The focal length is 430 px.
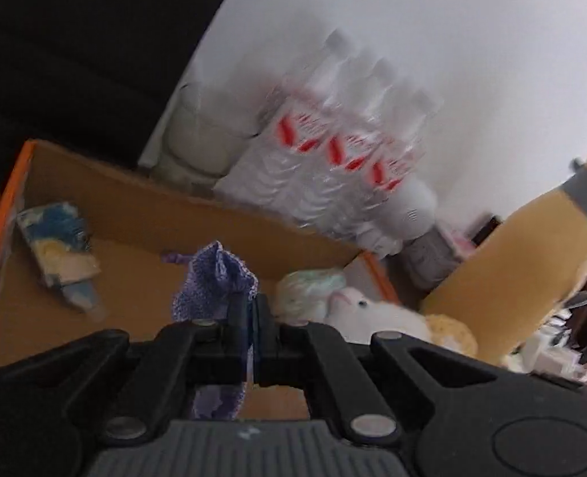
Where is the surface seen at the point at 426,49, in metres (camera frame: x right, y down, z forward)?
(0.156, -0.210, 0.436)

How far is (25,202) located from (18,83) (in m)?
0.091

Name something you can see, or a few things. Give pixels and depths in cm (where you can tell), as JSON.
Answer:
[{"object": "plush", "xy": [372, 310]}, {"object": "wrapper", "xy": [59, 250], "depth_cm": 26.1}, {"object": "pouch", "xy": [215, 278]}, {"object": "crumpled wad", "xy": [310, 287], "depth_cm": 36.4}]

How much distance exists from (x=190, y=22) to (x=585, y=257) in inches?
19.23

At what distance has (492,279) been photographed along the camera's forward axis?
1.579 feet

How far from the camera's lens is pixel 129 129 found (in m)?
0.289

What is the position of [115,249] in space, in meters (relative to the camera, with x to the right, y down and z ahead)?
(-0.143, 0.010, 0.325)

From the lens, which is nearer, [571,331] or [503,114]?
[503,114]

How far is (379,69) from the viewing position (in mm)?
408

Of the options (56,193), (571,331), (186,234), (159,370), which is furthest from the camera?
(571,331)

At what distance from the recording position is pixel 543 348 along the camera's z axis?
61.5cm

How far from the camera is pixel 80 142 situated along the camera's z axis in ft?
0.935

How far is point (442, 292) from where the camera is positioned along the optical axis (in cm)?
54.2

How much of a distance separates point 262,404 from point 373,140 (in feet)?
0.942

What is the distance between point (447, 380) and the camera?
83 mm

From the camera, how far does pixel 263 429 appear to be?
0.061 m

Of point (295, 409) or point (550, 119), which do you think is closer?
point (295, 409)

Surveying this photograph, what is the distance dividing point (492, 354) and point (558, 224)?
0.184m
